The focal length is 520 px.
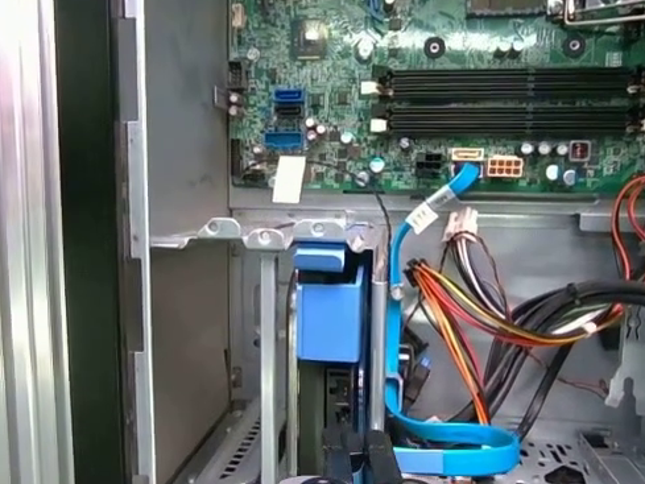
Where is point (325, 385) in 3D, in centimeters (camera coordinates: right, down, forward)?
(0.1, 5.0, 18.1)

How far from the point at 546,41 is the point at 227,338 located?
0.843 feet

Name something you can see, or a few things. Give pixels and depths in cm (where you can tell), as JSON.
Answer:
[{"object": "disk", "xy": [330, 310], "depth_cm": 17.4}, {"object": "blue data cable", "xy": [449, 456]}]

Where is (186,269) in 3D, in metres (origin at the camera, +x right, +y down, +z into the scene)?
(-0.069, 0.014, 0.266)

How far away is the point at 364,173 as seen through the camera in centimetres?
30.7

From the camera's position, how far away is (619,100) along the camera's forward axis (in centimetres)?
28.0

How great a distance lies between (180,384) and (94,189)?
0.122m

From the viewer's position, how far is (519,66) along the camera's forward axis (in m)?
0.289

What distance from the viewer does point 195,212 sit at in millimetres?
279

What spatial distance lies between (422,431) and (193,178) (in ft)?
0.552

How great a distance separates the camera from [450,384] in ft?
1.066

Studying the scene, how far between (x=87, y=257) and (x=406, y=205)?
0.643 ft

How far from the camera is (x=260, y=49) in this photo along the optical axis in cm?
30.9

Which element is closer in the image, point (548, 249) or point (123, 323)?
point (123, 323)

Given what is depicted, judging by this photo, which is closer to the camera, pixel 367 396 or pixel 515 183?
pixel 367 396

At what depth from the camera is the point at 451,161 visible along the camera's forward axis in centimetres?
29.6

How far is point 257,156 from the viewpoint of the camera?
1.024 feet
